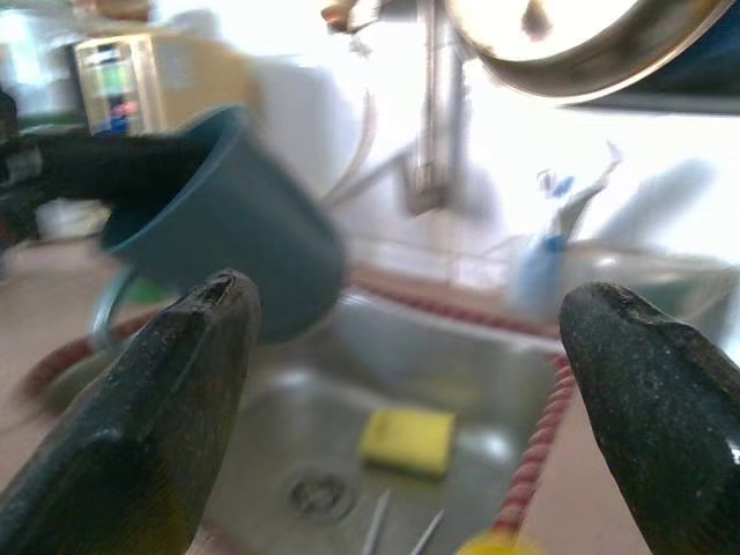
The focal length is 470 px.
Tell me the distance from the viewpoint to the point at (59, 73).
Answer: ~0.640 m.
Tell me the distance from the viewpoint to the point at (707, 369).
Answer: ~0.063 m.
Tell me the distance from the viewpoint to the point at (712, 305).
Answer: ~0.370 m.
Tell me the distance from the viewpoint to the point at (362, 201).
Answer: ~0.629 m.
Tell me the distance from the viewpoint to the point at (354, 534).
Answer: ~0.435 m.
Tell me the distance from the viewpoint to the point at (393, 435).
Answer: ~0.521 m.
